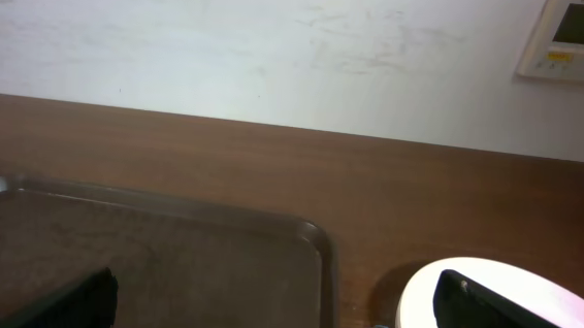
Between the point at [294, 306] and the point at [192, 171], the one that comes first in depth is the point at [294, 306].
The distance between the lens and the point at [328, 23] is 54.6 cm.
From the viewpoint of this photo, the point at [511, 77] is 57.9 cm away.
Judging by eye, the point at [238, 60] is 57.9 cm from the camera.
The vector from the point at [338, 288] to the point at [192, 171] has a length of 26.2 cm.
The actual distance between the point at [511, 77] and the point at [328, 23] is close to 32.2 cm.
